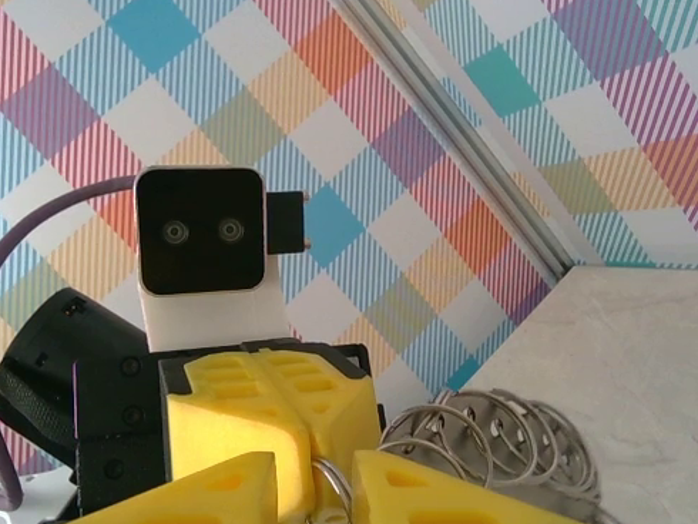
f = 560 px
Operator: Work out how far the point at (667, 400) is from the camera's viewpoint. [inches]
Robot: Roughly 22.0 inches.
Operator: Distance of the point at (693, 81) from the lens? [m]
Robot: About 0.541 metres.
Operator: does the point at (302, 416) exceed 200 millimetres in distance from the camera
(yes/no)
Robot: no
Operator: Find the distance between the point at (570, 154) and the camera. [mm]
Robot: The camera is 734 millimetres from the point at (570, 154).
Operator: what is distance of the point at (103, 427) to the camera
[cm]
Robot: The point at (103, 427) sits about 16.3 centimetres away.
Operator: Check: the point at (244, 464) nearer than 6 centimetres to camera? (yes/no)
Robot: no
